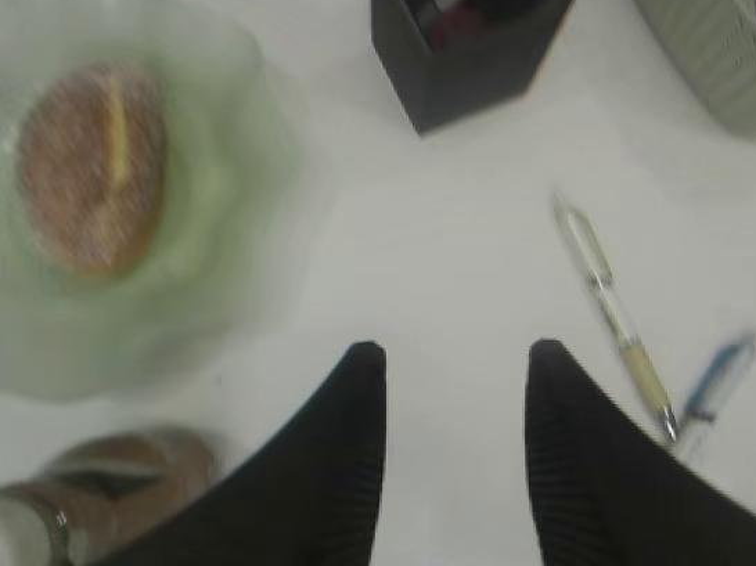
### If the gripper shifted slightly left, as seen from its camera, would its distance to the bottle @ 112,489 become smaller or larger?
smaller

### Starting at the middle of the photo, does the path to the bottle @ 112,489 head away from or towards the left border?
towards

